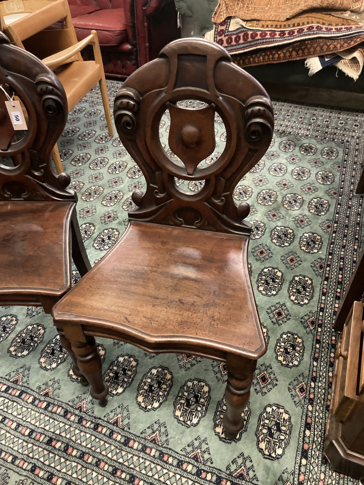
Quick one: depth of the white auction tag?
[1] 274.7 centimeters
[2] 134.9 centimeters
2
Width across the white auction tag, please.
[1] 7.8 centimeters
[2] 3.9 centimeters
[3] 15.4 centimeters
[4] 30.4 centimeters
2
will need to grip the carved chair back at (x=193, y=134), how wide is it
[1] 39.7 centimeters
[2] 20.9 centimeters
[3] 5.8 centimeters
[4] 11.0 centimeters
1
